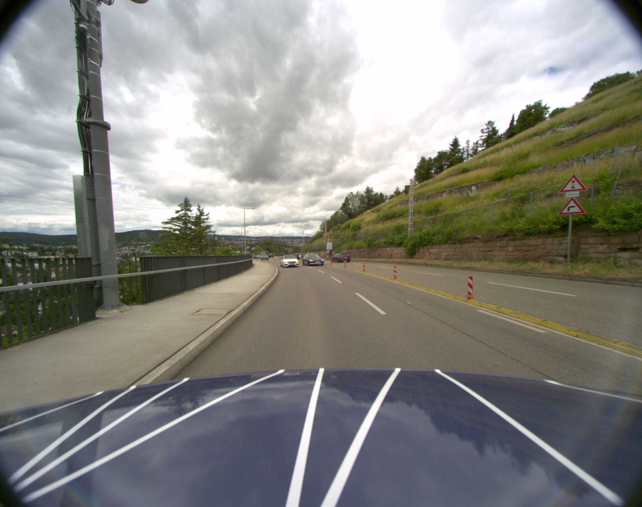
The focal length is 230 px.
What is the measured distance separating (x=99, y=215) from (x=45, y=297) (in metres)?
2.00

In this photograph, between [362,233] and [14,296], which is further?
[362,233]

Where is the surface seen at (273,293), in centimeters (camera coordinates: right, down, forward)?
(-210, 162, 966)

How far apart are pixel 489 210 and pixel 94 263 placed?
80.6 feet

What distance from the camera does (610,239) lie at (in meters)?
9.01

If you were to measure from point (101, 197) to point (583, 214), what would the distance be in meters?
16.7

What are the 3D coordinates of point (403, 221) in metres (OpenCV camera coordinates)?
(10.88, -4.65, 30.08)

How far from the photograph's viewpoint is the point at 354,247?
37213 millimetres

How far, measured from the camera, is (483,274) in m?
13.2

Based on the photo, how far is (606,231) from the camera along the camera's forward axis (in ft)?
28.8

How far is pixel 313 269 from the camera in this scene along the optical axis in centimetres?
2269

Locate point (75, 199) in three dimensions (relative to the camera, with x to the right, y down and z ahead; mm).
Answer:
(-5260, -1195, 4815)

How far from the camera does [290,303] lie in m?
7.72

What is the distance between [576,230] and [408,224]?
18.5m

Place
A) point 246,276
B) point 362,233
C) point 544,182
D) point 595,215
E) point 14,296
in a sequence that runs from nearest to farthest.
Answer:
point 14,296
point 595,215
point 246,276
point 544,182
point 362,233

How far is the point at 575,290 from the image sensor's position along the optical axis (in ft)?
25.8

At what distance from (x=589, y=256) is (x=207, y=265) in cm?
1665

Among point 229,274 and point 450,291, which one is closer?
point 450,291

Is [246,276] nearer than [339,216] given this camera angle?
Yes

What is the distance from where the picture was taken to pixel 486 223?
1635 cm

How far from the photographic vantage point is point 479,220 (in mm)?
19010

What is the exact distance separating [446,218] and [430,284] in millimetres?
12168

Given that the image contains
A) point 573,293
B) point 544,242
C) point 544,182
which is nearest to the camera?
point 573,293
